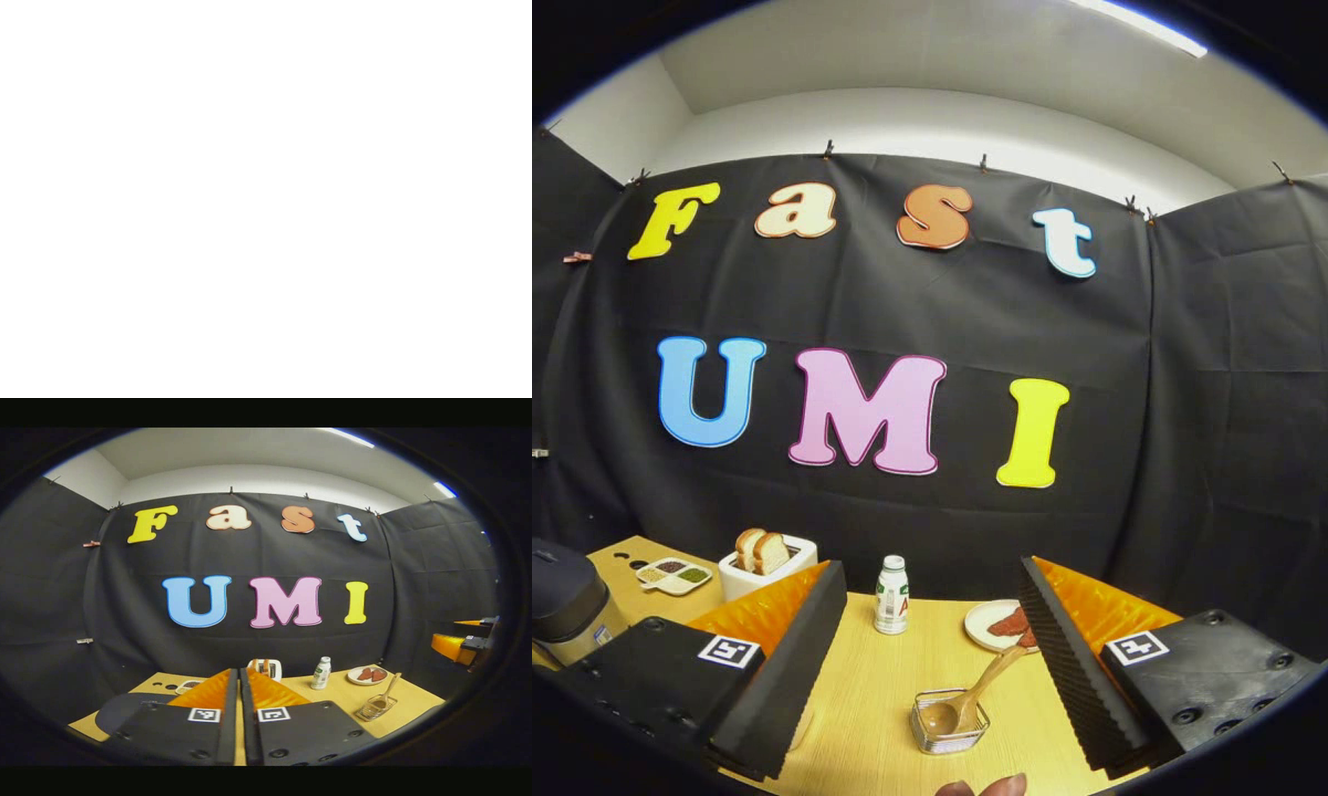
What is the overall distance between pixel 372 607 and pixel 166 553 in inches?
47.74

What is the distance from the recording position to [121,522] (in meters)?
0.72

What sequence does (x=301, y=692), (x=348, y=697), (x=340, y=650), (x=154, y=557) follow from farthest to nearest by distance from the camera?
(x=340, y=650) → (x=154, y=557) → (x=301, y=692) → (x=348, y=697)

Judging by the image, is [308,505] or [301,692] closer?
[301,692]

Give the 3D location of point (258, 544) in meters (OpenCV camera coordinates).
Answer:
(-0.035, -0.304, 0.868)

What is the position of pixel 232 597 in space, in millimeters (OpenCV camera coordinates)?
(-158, 1, 835)

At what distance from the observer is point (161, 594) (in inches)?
30.29

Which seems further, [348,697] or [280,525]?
[280,525]

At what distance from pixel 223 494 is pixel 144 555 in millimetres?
602

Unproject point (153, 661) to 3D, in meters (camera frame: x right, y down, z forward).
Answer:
(-0.590, 0.403, 0.744)

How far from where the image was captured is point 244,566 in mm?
850

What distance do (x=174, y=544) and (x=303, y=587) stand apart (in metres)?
0.71

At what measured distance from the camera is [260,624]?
0.85m

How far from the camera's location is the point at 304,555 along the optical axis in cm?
90.4

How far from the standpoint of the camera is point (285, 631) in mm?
870

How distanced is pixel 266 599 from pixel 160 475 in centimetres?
129.8

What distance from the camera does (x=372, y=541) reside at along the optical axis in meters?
0.98

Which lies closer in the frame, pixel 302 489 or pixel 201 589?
pixel 201 589

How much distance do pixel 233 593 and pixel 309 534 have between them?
0.56 metres

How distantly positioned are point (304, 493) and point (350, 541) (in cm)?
45.5

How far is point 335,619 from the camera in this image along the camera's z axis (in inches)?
35.51

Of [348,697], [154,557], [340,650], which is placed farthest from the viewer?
[340,650]

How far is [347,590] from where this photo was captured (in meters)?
0.93
